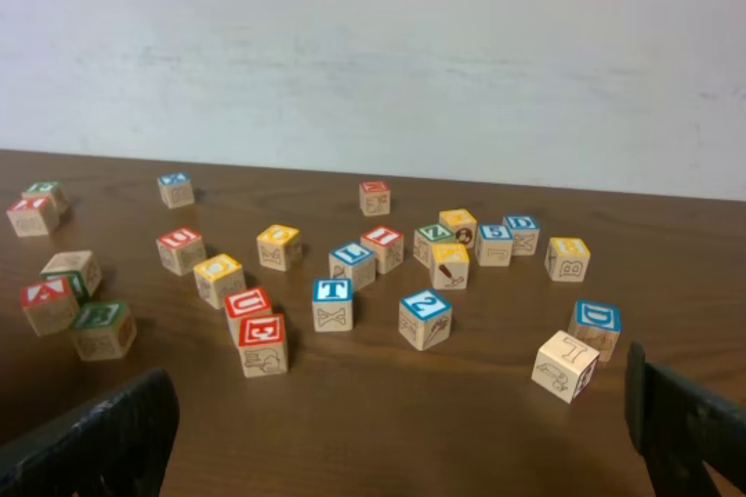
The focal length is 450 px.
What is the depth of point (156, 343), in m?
0.340
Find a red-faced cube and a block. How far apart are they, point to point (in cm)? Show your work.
Red-faced cube: pixel (381, 240), depth ≈ 41.5 cm
Block: pixel (565, 356), depth ≈ 29.9 cm
Difference across the image ≈ 14.9 cm
Depth difference = 41.5 − 29.9 = 11.6 cm
Distance = √(difference across the image² + depth difference²) = √(14.9² + 11.6²) = 18.9 cm
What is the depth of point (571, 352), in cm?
30.1
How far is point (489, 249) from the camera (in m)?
0.430
